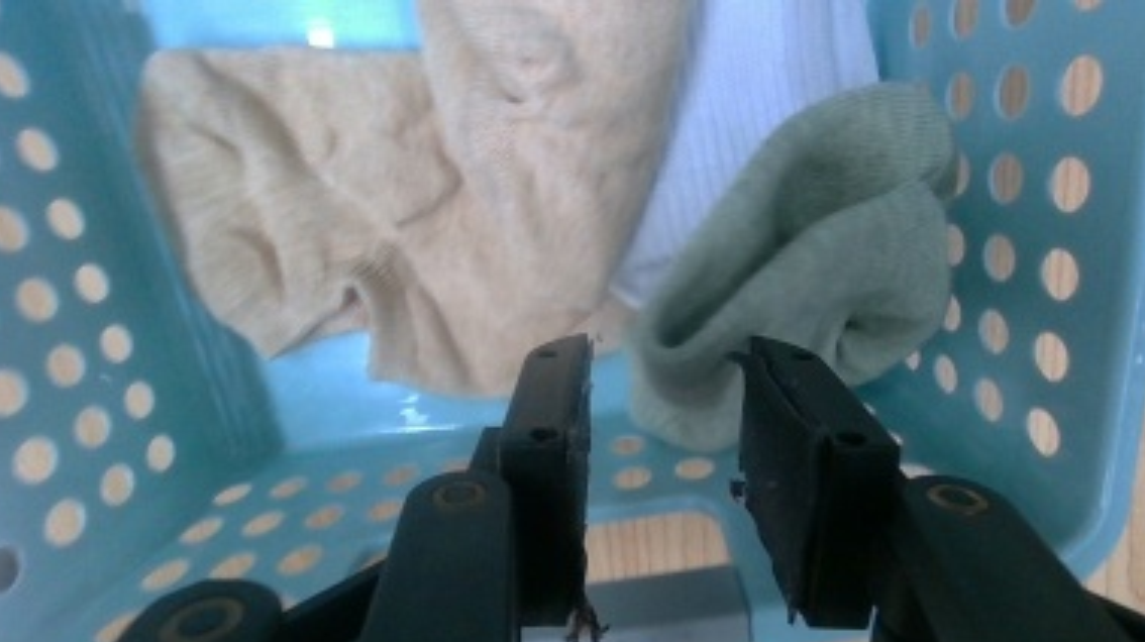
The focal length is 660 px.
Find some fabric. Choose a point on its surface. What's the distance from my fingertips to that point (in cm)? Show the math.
Where the fingertips would meet: pixel (653, 401), depth: about 11.2 cm
Fabric: pixel (810, 264), depth: about 12.8 cm
Ahead = object depth - fingertip depth = 12.8 - 11.2 = 1.6 cm
Right of the fingertips: about 3.2 cm
Down from the fingertips: about -2.6 cm
Straight-line distance = sqrt(ahead^2 + right^2 + down^2) = sqrt(1.6^2 + 3.2^2 + (-2.6)^2) = 4.4 cm
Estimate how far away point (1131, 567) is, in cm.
22.1
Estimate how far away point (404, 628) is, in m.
0.05
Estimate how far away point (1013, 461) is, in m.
0.13
